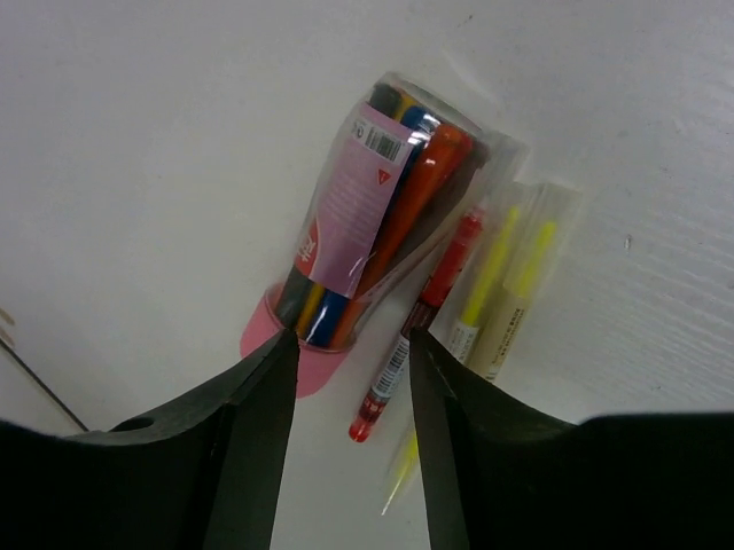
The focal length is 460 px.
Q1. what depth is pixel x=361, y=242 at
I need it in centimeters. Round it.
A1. From the viewpoint of this photo, pixel x=361, y=242 is 14 cm away.

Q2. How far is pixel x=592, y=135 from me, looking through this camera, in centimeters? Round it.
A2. The camera sees pixel x=592, y=135 at a depth of 14 cm.

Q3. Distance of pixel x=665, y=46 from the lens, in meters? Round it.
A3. The camera is separated from pixel x=665, y=46 by 0.13 m.

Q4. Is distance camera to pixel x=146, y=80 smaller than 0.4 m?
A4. yes

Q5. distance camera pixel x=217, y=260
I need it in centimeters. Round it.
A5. In this image, the depth of pixel x=217, y=260 is roughly 24 cm.

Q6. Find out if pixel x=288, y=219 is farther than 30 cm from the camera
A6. no

